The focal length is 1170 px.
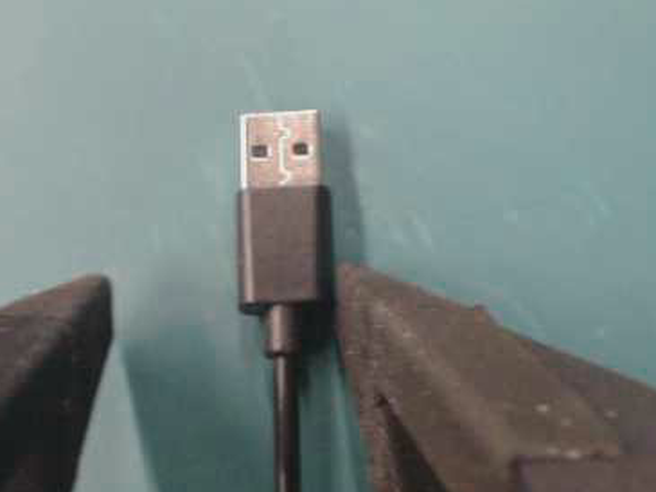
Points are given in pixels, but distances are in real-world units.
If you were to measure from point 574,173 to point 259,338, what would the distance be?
4.6cm

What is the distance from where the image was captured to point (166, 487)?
0.497 feet

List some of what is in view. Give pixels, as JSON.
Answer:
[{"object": "USB cable", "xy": [281, 221]}]

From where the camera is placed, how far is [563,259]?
0.152m

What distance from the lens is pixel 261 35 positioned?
163mm

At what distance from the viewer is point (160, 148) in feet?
0.528

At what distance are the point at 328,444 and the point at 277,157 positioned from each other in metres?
0.041

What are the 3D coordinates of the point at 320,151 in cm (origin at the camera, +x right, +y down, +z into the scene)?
(-0.1, -1.3, 15.8)

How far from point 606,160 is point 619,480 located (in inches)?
3.06

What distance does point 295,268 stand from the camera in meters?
0.161

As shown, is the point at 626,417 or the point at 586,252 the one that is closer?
the point at 626,417

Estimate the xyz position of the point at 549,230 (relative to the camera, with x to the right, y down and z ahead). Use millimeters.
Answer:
(28, -2, 153)

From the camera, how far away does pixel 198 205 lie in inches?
6.26

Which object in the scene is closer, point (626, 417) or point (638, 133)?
point (626, 417)

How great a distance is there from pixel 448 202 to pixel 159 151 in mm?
40

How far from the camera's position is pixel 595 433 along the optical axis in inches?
3.54

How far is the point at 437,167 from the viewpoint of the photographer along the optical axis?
15.7 centimetres

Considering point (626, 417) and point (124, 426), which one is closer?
point (626, 417)
